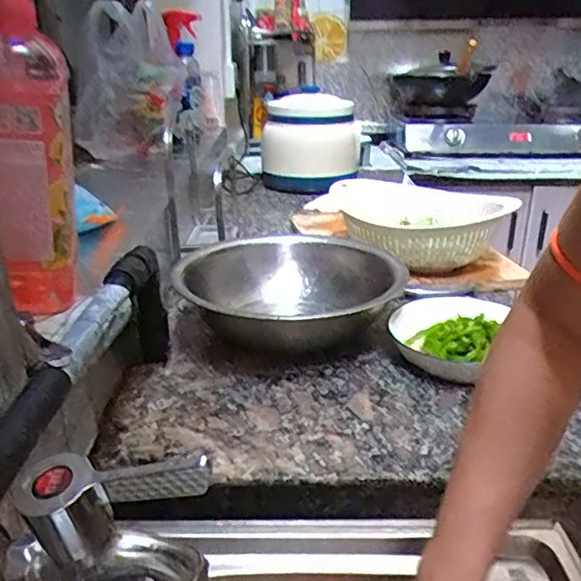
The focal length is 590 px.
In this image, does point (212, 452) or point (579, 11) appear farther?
point (579, 11)

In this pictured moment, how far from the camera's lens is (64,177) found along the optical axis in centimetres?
47.0

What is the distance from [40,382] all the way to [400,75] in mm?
1839

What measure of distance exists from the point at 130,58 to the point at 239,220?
0.333 metres

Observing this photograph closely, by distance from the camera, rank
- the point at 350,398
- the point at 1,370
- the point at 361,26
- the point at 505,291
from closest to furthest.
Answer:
the point at 1,370 → the point at 350,398 → the point at 505,291 → the point at 361,26

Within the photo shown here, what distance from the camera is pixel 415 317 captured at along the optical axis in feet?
2.276

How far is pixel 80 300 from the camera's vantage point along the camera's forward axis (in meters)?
0.512

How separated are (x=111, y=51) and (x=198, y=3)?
40.7 cm

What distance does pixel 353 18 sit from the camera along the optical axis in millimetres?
1907

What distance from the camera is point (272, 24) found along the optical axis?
1.796m

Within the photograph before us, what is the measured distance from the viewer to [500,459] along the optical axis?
386 millimetres

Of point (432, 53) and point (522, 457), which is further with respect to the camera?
point (432, 53)

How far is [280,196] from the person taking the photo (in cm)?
136.5

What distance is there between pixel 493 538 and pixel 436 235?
0.476 meters

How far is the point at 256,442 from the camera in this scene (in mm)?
524

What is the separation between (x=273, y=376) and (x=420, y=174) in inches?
45.37

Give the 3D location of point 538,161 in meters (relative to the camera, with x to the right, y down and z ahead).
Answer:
(0.693, -0.362, 1.645)

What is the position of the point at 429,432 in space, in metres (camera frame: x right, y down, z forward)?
(0.128, 0.130, 0.539)

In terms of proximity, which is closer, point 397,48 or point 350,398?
point 350,398

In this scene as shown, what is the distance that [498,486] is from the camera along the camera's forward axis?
38.1 centimetres

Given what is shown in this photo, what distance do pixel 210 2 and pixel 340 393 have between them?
111.3 cm

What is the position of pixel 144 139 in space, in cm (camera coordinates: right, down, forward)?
(-27.7, -28.8, 112.0)

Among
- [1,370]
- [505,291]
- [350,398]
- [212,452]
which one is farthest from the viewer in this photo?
[505,291]
